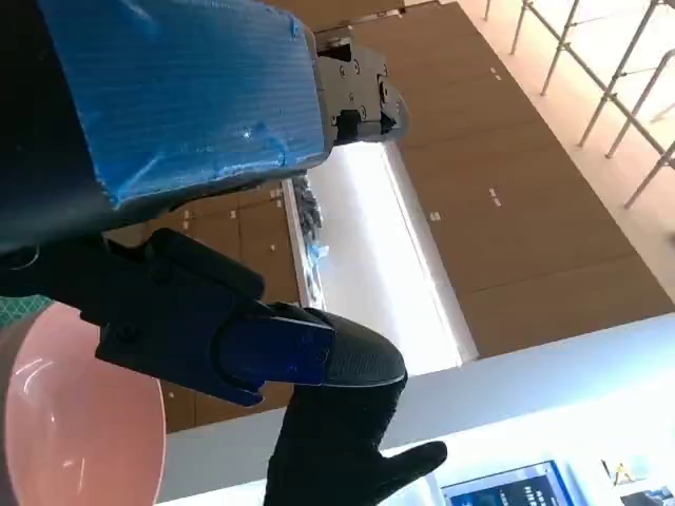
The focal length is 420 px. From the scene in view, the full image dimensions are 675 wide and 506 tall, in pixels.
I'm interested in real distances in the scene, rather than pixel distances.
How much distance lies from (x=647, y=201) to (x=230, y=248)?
7.848ft

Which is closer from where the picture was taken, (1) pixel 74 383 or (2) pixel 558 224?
(1) pixel 74 383

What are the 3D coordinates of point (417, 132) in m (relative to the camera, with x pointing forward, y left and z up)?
(2.534, -0.497, 0.757)

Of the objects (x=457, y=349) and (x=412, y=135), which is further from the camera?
(x=412, y=135)

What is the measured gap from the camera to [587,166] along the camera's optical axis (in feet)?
8.34

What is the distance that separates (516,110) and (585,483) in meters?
2.03

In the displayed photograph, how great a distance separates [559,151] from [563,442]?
166.1cm

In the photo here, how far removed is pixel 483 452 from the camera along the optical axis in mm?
962

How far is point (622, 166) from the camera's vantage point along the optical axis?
8.118 ft

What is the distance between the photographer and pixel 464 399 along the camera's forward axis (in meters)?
0.95

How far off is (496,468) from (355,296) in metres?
1.38

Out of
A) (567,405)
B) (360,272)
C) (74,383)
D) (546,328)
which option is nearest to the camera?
(74,383)

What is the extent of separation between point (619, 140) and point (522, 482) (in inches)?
91.01

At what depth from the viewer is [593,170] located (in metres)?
2.52

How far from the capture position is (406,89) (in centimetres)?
282.5

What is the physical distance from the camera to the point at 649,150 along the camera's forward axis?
2.46 meters

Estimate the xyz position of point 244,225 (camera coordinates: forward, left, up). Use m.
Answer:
(2.453, 0.544, 0.182)

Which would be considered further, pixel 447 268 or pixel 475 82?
pixel 475 82

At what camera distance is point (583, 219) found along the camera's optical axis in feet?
6.18

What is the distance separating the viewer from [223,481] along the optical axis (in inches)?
35.08

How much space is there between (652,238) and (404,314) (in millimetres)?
1413

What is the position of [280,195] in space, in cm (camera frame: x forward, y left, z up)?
(253.7, 34.3, 36.8)

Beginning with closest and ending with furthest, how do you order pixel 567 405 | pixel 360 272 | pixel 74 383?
1. pixel 74 383
2. pixel 567 405
3. pixel 360 272
